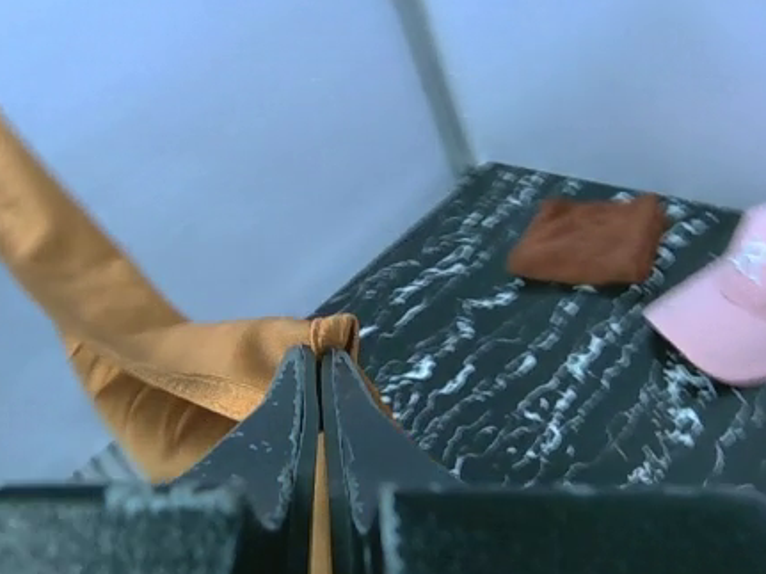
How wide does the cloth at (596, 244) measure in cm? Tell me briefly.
Around 17.6 centimetres across.
